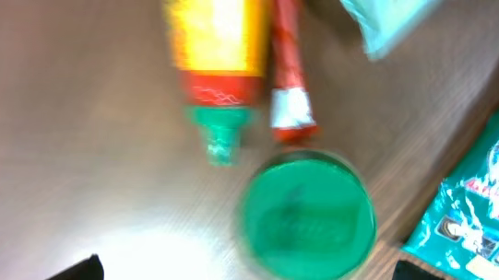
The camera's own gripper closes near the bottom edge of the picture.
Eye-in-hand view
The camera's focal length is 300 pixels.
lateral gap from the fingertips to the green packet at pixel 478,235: right 13.9 cm
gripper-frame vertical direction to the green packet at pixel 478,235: down
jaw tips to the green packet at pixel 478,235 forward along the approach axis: 7.4 cm
